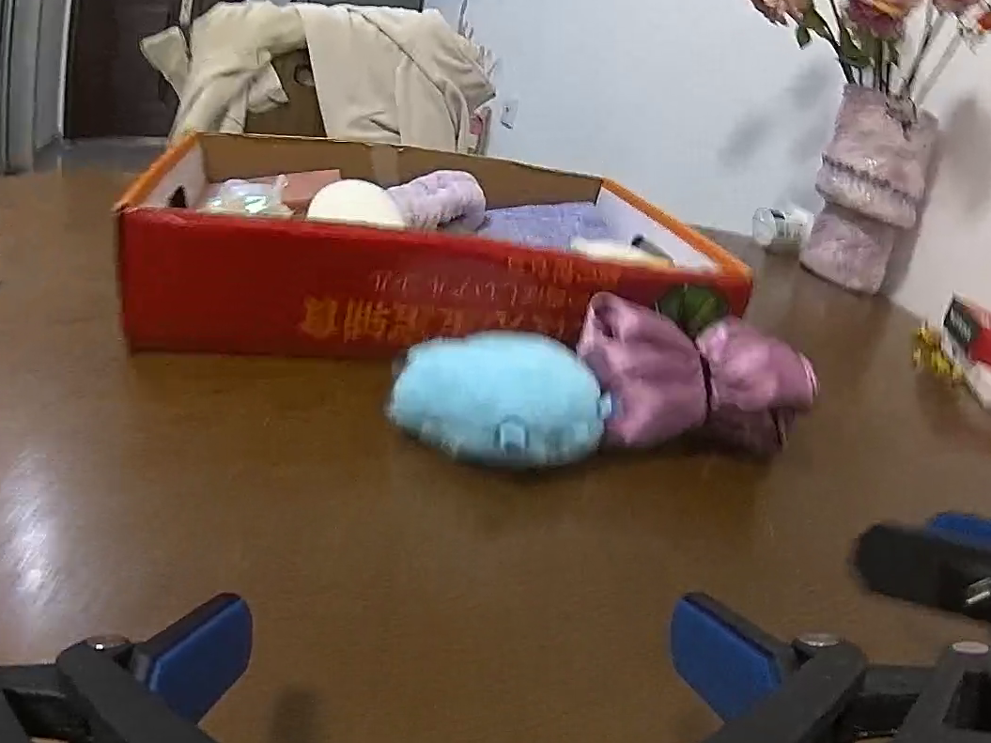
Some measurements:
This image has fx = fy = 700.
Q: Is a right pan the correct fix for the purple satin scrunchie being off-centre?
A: Yes
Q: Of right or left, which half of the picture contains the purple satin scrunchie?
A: Right
